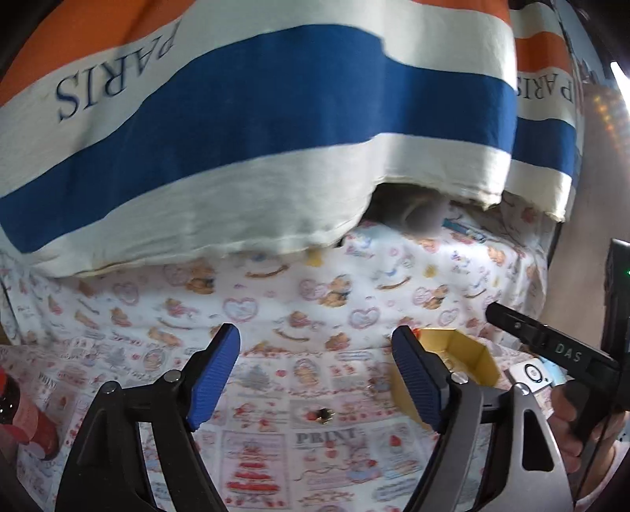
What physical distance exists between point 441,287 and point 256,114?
0.26 metres

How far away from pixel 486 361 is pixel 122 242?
363 millimetres

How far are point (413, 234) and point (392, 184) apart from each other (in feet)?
0.19

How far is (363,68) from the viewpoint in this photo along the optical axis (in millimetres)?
87

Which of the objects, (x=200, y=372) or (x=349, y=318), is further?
(x=349, y=318)

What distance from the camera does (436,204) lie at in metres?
0.23

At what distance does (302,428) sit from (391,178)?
23.3 centimetres

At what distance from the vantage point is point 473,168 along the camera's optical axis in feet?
0.49

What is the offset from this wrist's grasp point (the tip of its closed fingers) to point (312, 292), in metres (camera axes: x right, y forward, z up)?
(-0.001, 0.101, 0.006)

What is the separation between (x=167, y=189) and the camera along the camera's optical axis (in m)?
0.10

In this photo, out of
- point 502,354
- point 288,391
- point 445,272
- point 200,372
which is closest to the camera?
point 200,372

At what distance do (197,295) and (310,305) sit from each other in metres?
0.11

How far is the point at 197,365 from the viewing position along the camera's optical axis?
7.5 cm

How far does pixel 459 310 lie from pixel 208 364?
0.32 meters

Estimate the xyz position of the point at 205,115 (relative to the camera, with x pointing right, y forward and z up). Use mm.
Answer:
(-49, 87, 67)

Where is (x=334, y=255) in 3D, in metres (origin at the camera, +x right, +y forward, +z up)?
(0.018, 0.217, 0.007)

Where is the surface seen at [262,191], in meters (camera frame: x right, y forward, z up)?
(-0.023, 0.105, 0.032)

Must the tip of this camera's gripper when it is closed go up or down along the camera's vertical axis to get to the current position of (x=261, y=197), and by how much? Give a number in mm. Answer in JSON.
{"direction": "up", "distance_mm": 65}

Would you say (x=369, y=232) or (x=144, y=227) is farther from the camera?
(x=369, y=232)

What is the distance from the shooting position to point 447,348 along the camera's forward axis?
0.884 ft

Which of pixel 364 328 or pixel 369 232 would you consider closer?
pixel 369 232

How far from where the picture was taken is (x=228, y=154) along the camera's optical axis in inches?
3.76

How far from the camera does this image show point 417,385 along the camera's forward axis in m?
0.07

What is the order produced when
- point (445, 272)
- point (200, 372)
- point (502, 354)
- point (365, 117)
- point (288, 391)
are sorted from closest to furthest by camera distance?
point (200, 372)
point (365, 117)
point (288, 391)
point (445, 272)
point (502, 354)

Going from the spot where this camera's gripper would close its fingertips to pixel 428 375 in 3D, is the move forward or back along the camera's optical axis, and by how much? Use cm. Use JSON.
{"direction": "back", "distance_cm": 6.1}

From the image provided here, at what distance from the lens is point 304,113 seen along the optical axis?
0.09 meters

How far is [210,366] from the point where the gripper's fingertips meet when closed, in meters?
0.07
